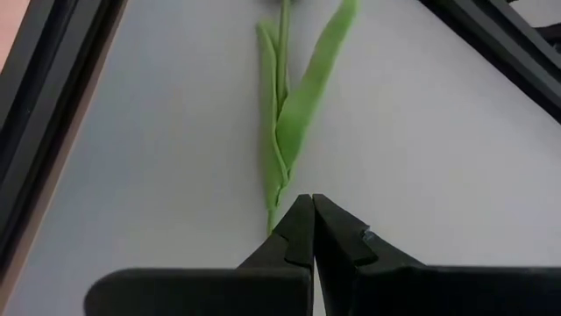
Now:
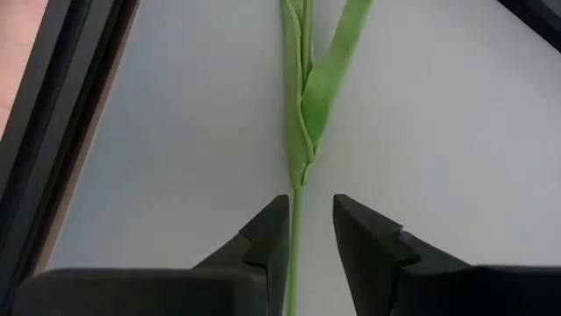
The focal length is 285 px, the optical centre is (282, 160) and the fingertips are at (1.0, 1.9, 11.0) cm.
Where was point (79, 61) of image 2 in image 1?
[59, 67]
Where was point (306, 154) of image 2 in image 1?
[280, 178]
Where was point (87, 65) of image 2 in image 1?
[67, 73]
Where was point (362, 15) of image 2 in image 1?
[332, 55]
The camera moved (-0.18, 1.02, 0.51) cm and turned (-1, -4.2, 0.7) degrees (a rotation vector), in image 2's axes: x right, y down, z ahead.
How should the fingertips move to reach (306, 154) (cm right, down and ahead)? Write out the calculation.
Same point in image 1: (280, 178)
Lens distortion: small
With the camera's turn undone = (280, 178) rotated by (1, 4.2, -0.7) degrees = (301, 173)
Disparity in y = 173 - 154 = 19 px
Pixels from centre = 173 - 160 = 13 px
Depth = (focal length * move down - pixels from centre * move ahead) / disparity = (285 * 1.02 - 13 * 0.51) / 19 = (290.7 - 6.63) / 19 = 284.07 / 19 = 15.0 cm
Right of the camera = (x - centre x) * depth / focal length = (306 - 282) * 15.0 / 285 = 1.3 cm
Down from the camera = (y - centre y) * depth / focal length = (154 - 160) * 15.0 / 285 = -0.3 cm
Offset = (right, down, depth) - fingertips = (1.3, -0.3, 15.0) - (1.0, 1.9, 11.0) = (0.3, -2.2, 4.0) cm
Would closing now pinch that exact spot? no
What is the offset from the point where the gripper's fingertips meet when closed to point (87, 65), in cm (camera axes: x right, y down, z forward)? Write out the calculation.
Same point in image 1: (67, 73)
Lens distortion: small
With the camera's turn undone = (67, 73) rotated by (1, 4.2, -0.7) degrees = (96, 74)
Disparity in x = 96 - 87 = 9 px, too small to triangulate
Depth by eye: about 11.5 cm
Right of the camera = (x - centre x) * depth / focal length = (87 - 282) * 11.5 / 285 = -7.9 cm
Down from the camera = (y - centre y) * depth / focal length = (65 - 160) * 11.5 / 285 = -3.8 cm
Offset = (right, down, depth) - fingertips = (-7.9, -3.8, 11.5) - (1.0, 1.9, 11.0) = (-8.9, -5.7, 0.5) cm
Would closing now pinch that exact spot? no
